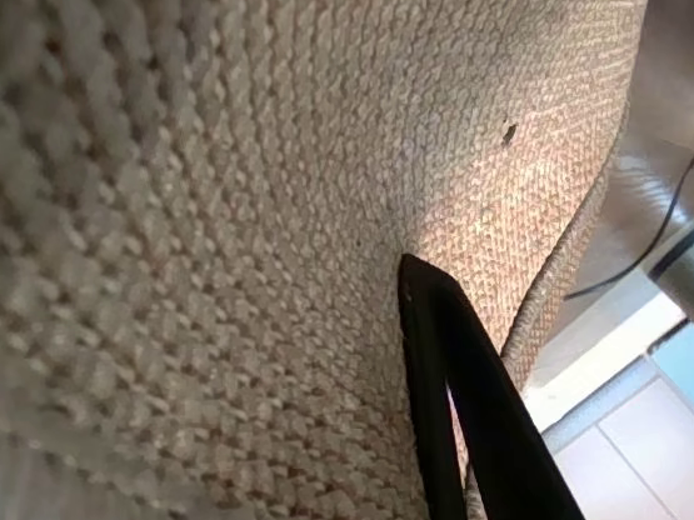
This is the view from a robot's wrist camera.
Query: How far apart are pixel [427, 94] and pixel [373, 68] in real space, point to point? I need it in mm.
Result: 18 millimetres
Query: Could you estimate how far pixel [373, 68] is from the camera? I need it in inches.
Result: 3.9 inches
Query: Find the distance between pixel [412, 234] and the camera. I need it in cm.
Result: 12.3 centimetres
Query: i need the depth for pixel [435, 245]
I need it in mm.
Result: 133 millimetres
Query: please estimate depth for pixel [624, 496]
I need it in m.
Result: 2.437 metres
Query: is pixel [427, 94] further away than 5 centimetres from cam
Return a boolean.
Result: true
